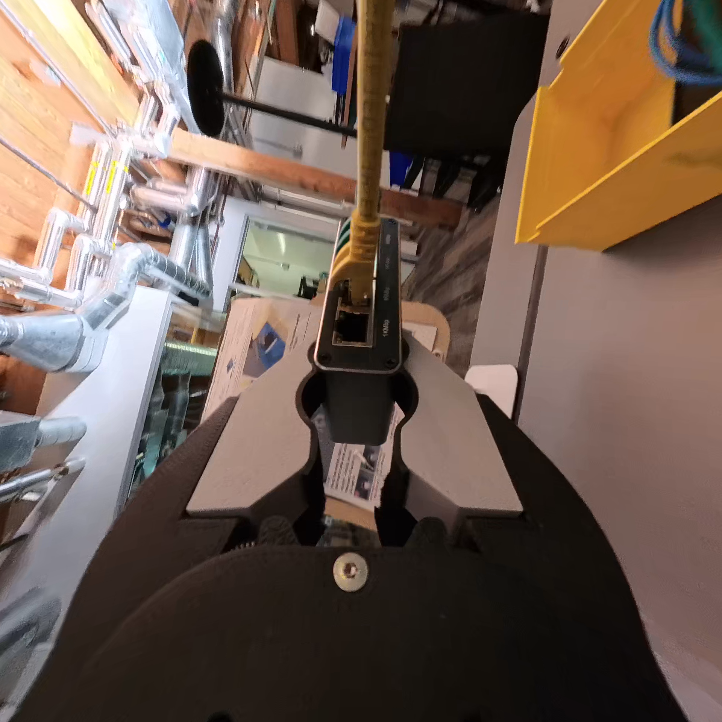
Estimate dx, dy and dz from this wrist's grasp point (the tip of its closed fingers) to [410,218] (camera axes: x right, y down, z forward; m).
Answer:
(0.484, -1.381, 2.809)

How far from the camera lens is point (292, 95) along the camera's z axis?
187.77 inches

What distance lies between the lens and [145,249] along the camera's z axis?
2.477 metres

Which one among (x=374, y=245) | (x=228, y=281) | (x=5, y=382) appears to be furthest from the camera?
(x=228, y=281)

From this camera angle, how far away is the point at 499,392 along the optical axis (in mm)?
493

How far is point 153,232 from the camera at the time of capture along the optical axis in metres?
3.473

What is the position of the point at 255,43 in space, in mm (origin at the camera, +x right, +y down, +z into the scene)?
(-1507, -4520, 4311)

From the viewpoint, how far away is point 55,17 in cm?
172.5

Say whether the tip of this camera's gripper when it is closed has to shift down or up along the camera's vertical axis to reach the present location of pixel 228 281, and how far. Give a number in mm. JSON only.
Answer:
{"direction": "up", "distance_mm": 1019}

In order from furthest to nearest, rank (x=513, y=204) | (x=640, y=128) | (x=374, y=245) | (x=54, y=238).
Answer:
1. (x=54, y=238)
2. (x=513, y=204)
3. (x=640, y=128)
4. (x=374, y=245)

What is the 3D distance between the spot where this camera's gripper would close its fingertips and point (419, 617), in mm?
120

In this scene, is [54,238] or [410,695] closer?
[410,695]

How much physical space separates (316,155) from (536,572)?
5.743m

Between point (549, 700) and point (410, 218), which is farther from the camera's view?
point (410, 218)

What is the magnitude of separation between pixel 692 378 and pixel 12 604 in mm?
3833

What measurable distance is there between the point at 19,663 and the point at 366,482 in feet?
12.095

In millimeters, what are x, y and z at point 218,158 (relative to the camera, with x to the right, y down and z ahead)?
(-1267, -1797, 2689)

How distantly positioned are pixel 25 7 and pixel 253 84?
347.6cm

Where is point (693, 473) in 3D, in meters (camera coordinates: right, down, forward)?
(0.254, 0.086, 0.231)

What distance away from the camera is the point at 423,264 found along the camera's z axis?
13.101 feet

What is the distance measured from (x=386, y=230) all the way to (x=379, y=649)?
12.5 centimetres

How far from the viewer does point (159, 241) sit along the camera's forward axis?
12.314 feet

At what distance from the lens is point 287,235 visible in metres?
4.225

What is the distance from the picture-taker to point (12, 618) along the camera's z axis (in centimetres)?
209.7

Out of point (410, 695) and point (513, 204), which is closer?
point (410, 695)

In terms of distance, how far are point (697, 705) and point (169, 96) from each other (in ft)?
11.639

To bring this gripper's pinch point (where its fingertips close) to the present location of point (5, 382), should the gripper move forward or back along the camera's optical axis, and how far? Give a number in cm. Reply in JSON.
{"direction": "forward", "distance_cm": 224.3}
